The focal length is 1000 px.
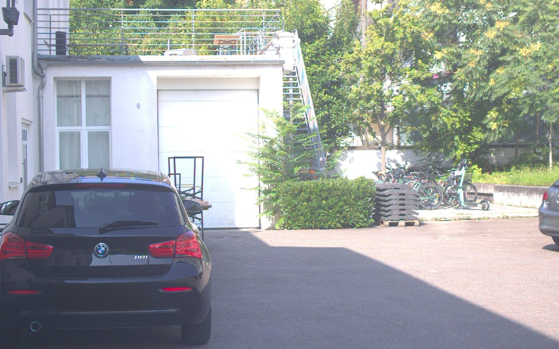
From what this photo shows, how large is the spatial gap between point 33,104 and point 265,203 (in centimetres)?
599

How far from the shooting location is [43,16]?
896 inches

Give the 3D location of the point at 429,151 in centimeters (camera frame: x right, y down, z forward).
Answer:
(531, -81, 3555)

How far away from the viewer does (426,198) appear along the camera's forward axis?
2659 centimetres

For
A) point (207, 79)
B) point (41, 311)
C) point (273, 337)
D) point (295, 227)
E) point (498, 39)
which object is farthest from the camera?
point (498, 39)

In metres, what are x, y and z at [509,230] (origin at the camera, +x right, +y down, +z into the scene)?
(4.86, 1.17, 21.20)

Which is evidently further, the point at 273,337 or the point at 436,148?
the point at 436,148

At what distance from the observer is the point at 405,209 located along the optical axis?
22.5m

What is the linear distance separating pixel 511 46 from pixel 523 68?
863 mm

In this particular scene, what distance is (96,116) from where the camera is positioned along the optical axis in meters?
23.8

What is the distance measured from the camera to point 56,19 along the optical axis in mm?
27900

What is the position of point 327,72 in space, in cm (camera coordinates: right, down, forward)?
(166, -355, 3497)

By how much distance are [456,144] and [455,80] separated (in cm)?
307

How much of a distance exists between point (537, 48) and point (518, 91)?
135cm

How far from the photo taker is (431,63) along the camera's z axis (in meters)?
30.1

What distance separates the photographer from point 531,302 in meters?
10.7

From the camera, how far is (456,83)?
3323 centimetres

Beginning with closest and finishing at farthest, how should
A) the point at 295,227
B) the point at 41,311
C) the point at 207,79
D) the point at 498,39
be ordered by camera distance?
the point at 41,311, the point at 295,227, the point at 207,79, the point at 498,39

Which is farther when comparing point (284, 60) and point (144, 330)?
point (284, 60)

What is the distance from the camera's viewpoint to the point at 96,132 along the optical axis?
2367cm

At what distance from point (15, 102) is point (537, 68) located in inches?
647

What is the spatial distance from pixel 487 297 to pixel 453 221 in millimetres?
13296

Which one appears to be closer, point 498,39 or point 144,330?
point 144,330
